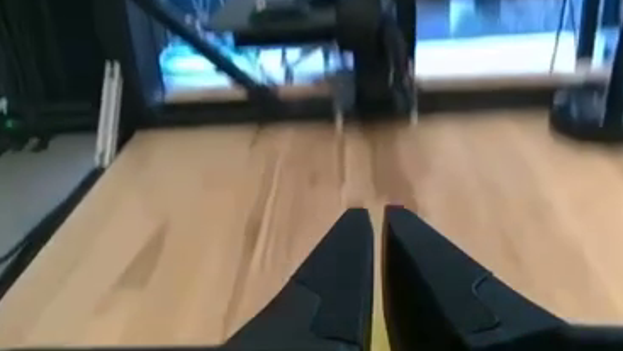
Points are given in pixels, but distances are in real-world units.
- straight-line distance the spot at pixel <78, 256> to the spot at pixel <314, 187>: 260 millimeters.
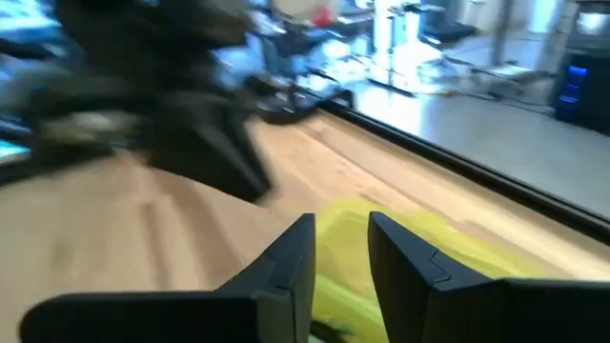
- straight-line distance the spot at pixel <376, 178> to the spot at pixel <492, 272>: 195 millimeters.
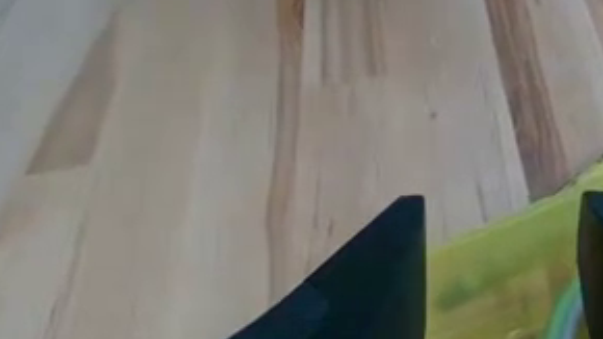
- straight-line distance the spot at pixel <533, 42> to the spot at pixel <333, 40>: 92 millimeters.
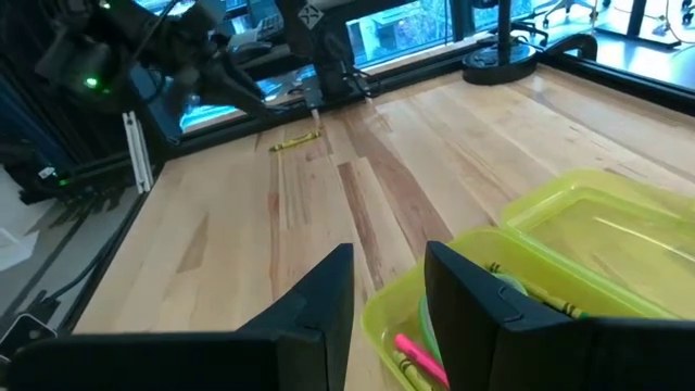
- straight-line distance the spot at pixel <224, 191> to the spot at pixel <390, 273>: 313 millimeters.
